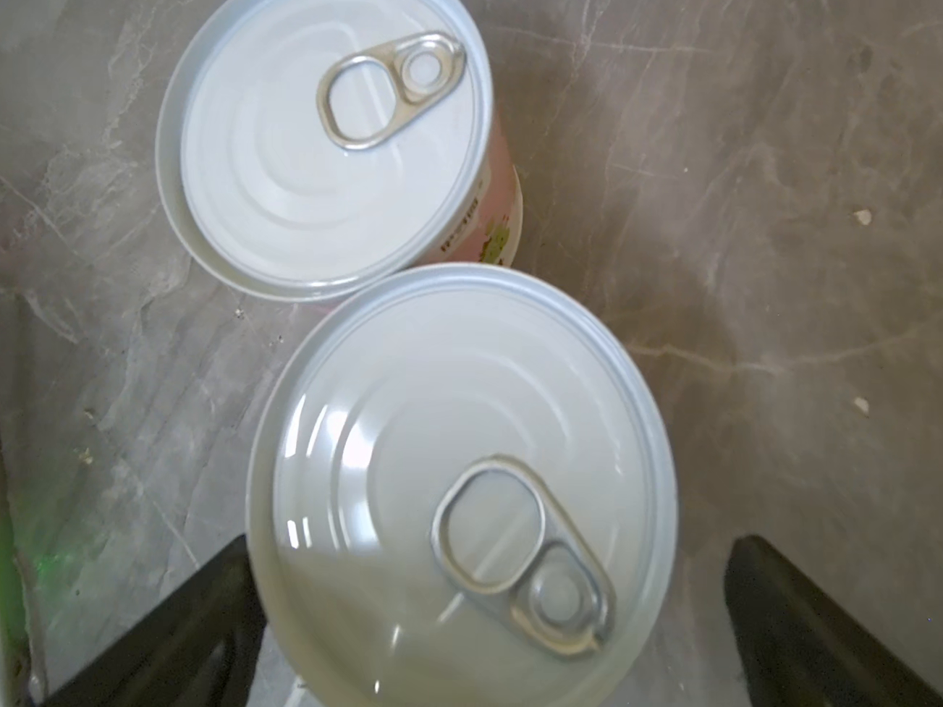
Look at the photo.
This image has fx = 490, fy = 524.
[request] Distance from the jaw tips to the pink-labelled can at column 338, row 169 along the approach axis?
[reply] 3.8 cm.
[request] Please give the horizontal and the vertical move that line up the jaws with the pink-labelled can at column 338, row 169.
[reply] Left by 3.2 cm and up by 6.2 cm.
